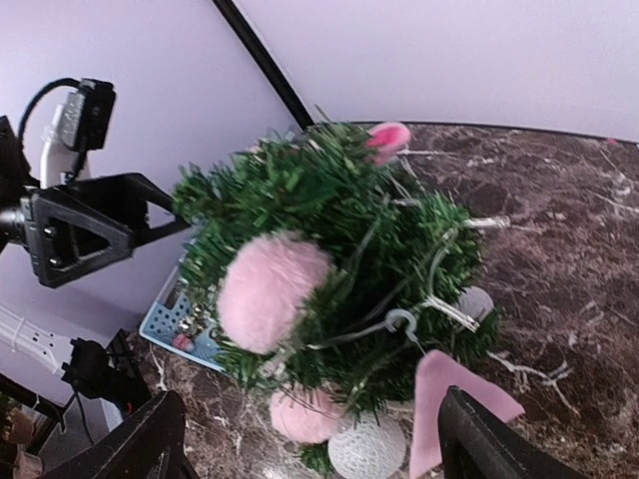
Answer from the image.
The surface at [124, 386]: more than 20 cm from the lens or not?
yep
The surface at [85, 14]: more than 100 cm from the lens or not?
nope
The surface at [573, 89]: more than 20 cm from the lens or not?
yep
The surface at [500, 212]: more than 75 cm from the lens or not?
nope
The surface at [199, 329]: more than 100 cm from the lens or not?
nope
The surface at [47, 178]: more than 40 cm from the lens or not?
nope
